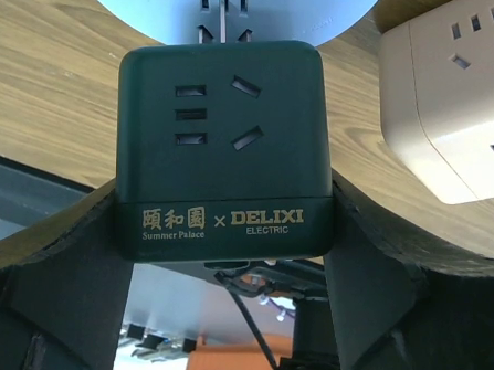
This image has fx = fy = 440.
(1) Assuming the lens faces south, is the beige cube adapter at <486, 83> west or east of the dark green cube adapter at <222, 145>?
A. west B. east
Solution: A. west
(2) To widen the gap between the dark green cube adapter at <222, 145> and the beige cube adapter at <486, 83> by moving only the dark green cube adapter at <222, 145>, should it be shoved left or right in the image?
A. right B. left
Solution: B. left
